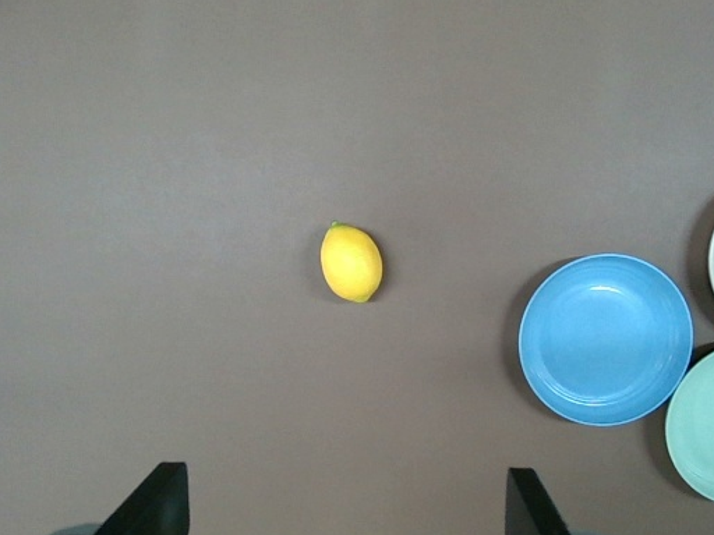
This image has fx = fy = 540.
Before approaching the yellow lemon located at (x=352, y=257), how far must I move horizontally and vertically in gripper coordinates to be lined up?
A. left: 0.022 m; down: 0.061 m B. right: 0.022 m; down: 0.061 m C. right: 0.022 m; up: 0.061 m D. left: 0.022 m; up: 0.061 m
D. left: 0.022 m; up: 0.061 m
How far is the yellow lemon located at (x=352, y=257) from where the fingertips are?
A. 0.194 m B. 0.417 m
B. 0.417 m
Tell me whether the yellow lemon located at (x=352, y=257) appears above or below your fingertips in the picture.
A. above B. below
A. above
